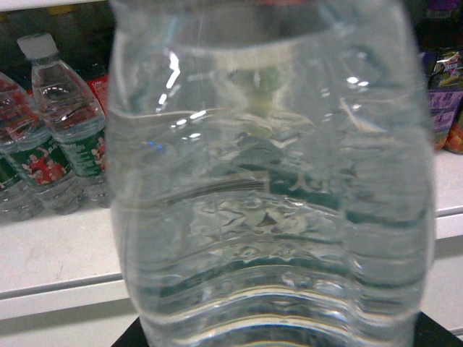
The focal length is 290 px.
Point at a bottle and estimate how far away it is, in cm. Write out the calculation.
Pixel: (69, 108)
Opposite edges: (50, 130), (97, 102)
Span in pixels = √((97 - 50)² + (130 - 102)²) = 55 px
True span ≈ 6.1 cm
Depth = focal length × true span / span in pixels = 290 × 6.1 / 55 = 32.2 cm
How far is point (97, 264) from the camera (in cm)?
34.6
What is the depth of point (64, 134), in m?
0.321
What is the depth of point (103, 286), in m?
0.326
